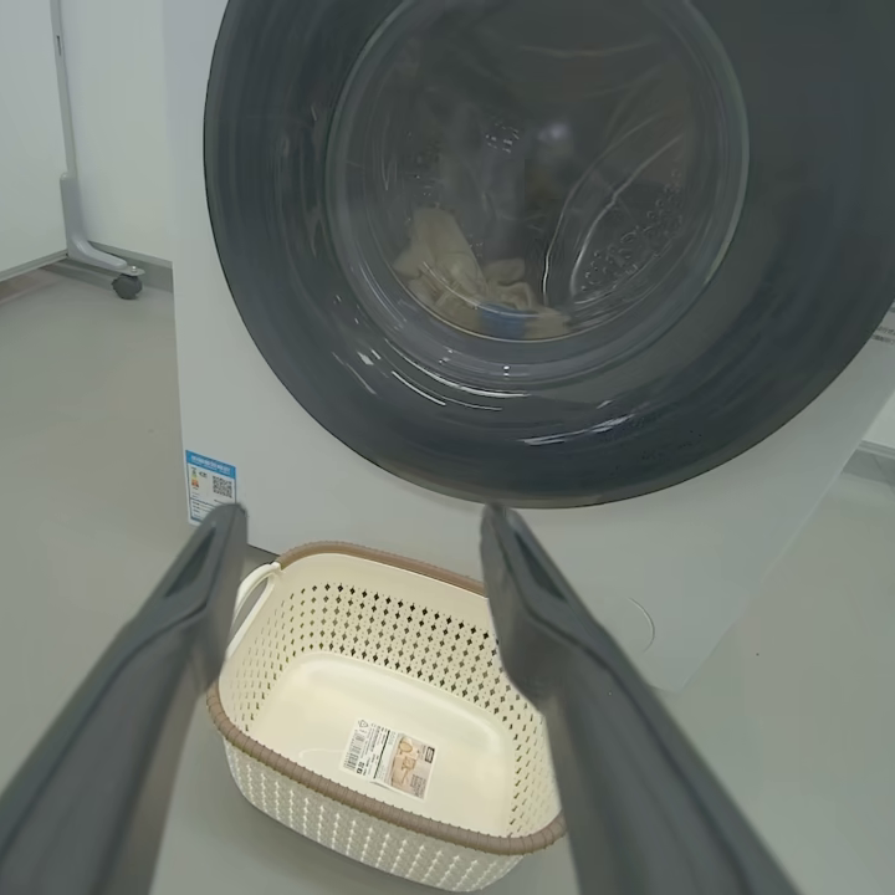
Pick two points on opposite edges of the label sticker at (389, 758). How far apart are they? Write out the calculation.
Physical size ≈ 8.0 cm
Opposite edges: (348, 743), (430, 773)
Size in the image = √((430 − 348)² + (773 − 743)²) = 87 px
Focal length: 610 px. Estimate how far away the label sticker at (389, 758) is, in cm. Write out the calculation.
Depth = focal length × physical size / size in the image = 610 × 8.0 / 87 = 56.1 cm
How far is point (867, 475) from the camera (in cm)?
113.0
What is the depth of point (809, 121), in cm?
33.6
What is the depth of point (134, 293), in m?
1.421
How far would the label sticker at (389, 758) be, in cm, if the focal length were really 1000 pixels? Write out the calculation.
Depth = focal length × physical size / size in the image = 1000 × 8.0 / 87 = 92.0 cm
